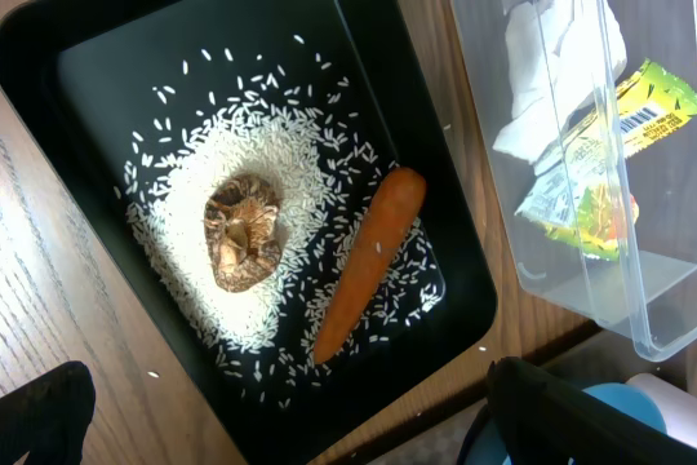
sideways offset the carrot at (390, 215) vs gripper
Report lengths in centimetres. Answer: right 6.0
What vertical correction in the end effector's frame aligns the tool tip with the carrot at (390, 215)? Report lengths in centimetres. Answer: down 2.9
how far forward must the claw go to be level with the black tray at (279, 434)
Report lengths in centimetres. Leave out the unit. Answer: 11.9
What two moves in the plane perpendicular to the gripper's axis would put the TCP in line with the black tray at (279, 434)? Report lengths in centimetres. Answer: left 0.8 and down 16.8
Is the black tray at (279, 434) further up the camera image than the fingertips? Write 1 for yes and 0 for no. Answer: 0
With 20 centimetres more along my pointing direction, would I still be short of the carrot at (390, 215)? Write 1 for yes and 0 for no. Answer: 0
